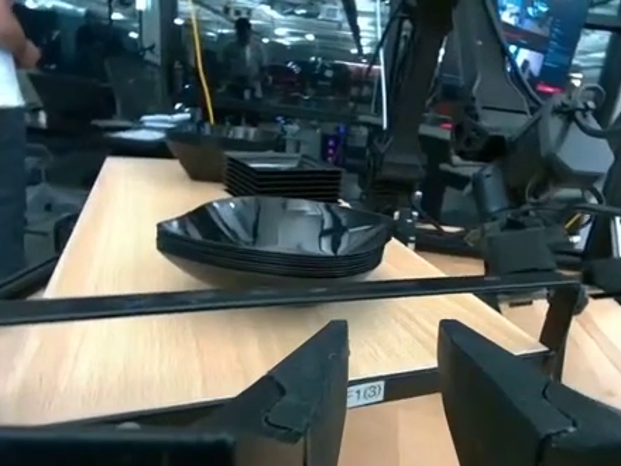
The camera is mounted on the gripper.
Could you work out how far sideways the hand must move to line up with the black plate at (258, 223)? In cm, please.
left 6 cm
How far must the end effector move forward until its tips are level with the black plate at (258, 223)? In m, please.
approximately 0.12 m
